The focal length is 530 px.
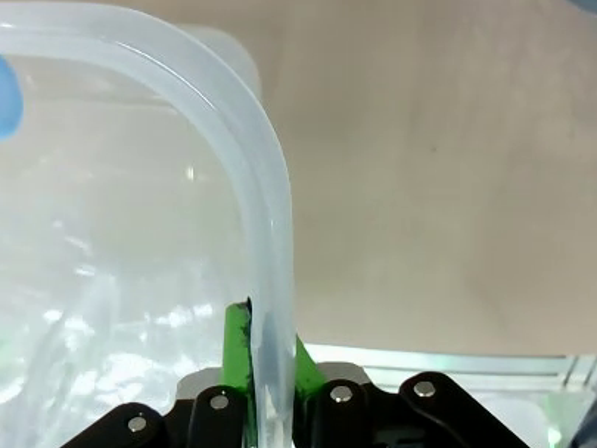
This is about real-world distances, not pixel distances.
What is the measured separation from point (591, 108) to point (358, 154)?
14.3cm

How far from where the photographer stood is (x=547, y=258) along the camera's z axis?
12.93 inches

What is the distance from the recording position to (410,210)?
0.322 m

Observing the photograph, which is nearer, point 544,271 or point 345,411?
point 345,411

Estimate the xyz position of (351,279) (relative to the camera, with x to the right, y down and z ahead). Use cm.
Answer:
(3.5, 3.7, 35.3)

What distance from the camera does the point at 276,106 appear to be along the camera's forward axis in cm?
29.7

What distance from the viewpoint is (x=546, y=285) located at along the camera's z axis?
339mm

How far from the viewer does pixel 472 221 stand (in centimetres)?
32.2

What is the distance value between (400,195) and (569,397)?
430mm

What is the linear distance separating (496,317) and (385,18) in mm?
217

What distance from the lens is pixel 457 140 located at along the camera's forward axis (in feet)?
0.971

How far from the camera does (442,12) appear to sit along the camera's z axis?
26.0 centimetres

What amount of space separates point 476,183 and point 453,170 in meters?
0.017

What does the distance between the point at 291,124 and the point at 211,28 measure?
0.232 feet

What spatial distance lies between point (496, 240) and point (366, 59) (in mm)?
142

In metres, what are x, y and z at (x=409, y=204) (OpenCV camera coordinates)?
(0.067, -0.012, 0.321)

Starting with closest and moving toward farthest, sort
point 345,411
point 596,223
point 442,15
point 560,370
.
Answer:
point 345,411 < point 442,15 < point 596,223 < point 560,370

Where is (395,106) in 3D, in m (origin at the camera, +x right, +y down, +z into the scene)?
(0.055, -0.065, 0.290)

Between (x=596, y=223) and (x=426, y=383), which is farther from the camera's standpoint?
(x=596, y=223)

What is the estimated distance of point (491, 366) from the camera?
1.812ft

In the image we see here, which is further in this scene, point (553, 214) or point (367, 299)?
point (367, 299)

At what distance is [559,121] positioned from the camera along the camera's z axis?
0.925ft

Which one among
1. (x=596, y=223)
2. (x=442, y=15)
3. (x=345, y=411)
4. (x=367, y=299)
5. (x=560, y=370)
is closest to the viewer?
(x=345, y=411)
